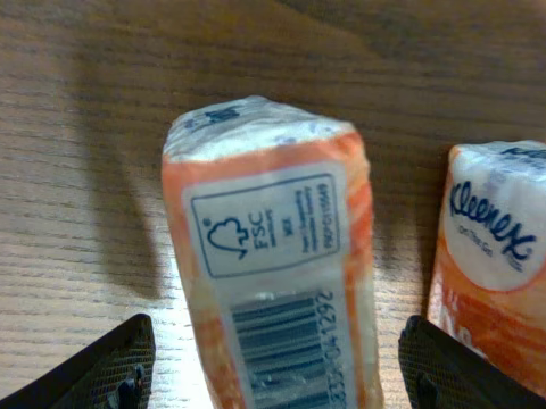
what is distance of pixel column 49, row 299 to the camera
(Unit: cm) Depth: 10.2 centimeters.
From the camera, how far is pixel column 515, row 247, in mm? 70 millimeters or so.
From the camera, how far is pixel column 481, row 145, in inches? It's 3.7 inches away.
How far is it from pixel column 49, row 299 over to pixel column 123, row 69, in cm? 6.6 centimeters or so.
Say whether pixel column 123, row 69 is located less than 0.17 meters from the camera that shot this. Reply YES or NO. YES
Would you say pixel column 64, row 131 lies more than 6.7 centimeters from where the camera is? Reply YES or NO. YES
